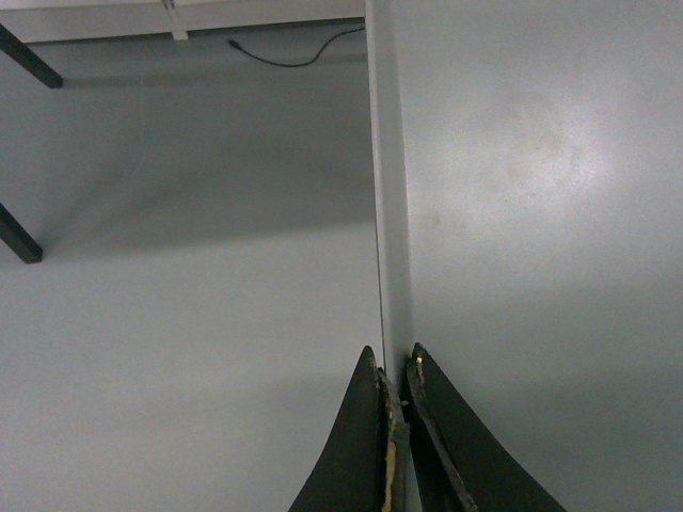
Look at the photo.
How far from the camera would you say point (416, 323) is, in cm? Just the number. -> 10.9
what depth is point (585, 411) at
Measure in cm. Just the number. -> 10.3
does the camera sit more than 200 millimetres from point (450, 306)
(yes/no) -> no
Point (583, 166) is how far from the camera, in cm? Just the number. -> 11.8
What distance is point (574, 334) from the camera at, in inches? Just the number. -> 4.2
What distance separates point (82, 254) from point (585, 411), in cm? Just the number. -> 114.1
